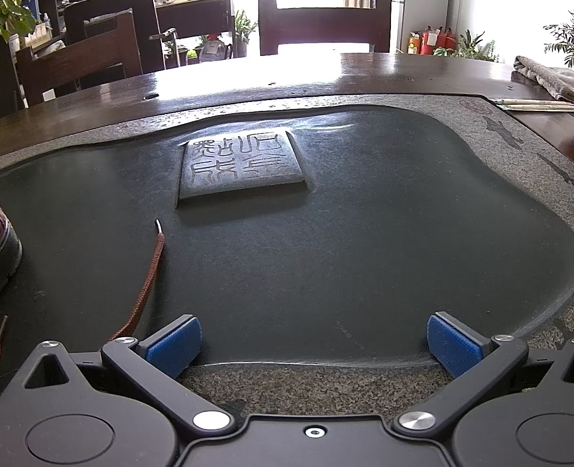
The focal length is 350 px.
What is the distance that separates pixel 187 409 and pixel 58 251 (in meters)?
0.205

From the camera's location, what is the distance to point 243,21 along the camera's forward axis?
2051 millimetres

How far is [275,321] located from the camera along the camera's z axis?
16.1 cm

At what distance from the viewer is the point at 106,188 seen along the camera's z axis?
25.9 centimetres

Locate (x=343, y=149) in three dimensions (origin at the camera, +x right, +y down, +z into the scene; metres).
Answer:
(0.047, -0.070, 0.278)

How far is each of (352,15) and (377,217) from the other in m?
0.896

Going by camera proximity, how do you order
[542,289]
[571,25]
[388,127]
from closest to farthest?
[542,289] < [388,127] < [571,25]

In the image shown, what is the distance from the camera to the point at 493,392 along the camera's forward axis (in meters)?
0.062

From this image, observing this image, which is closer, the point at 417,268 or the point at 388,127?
the point at 417,268

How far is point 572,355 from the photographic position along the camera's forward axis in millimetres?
61

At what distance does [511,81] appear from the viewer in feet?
1.574

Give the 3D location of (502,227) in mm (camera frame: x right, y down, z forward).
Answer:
(146, -3, 198)

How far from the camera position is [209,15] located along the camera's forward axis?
5.540ft

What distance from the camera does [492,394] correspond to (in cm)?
6.2

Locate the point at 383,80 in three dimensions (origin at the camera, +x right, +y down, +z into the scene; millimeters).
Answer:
(132, -213, 427)

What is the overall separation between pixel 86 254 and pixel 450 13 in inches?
147.12

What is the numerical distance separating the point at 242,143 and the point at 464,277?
205 mm

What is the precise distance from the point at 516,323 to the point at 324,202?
142 millimetres

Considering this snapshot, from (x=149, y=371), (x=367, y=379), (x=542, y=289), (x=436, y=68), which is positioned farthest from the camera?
(x=436, y=68)

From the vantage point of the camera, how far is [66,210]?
0.241 m

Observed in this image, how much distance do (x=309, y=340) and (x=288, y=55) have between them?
531 millimetres

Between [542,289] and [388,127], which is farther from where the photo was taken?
[388,127]

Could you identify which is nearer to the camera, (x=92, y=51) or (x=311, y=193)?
(x=311, y=193)
